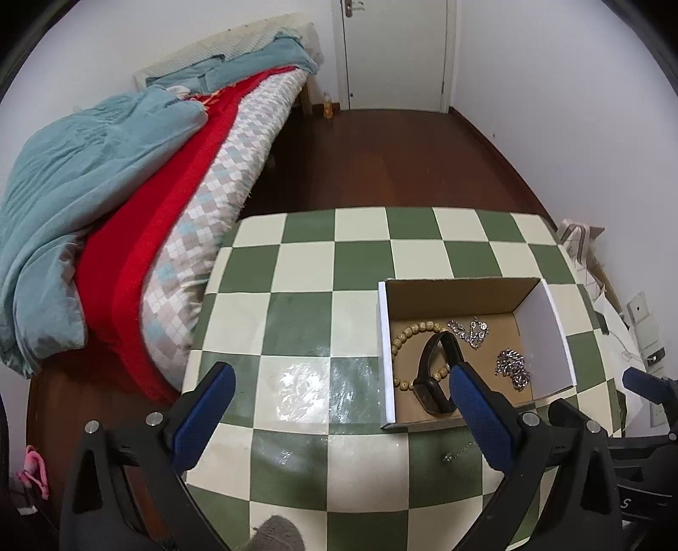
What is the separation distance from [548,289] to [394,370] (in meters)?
0.184

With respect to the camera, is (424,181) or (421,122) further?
(421,122)

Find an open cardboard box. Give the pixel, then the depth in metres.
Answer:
[547,331], 0.201 metres

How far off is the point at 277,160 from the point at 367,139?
57.7 cm

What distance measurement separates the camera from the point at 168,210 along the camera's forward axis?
0.367 m

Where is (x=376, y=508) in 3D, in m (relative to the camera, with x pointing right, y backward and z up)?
(0.033, -0.173, -0.203)

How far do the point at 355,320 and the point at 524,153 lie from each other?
1404 mm

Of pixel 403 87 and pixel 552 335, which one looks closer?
pixel 552 335

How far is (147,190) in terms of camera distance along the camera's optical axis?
1.338ft

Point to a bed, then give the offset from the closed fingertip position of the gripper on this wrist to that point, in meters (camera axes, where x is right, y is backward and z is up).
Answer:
(127, 191), offset (-0.459, -0.257, 0.242)

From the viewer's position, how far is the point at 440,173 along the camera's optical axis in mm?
1203

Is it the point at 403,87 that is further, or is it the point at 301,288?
the point at 403,87

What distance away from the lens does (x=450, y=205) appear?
1.056 m

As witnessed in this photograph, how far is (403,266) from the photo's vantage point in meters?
0.321

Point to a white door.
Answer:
[394, 51]

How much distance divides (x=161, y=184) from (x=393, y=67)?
2002mm

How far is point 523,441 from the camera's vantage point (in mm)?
53

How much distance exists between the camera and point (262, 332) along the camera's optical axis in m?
0.282

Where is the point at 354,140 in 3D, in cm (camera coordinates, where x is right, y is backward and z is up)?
(8.1, -144.3, 92.4)

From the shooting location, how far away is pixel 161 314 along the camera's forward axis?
0.952 ft
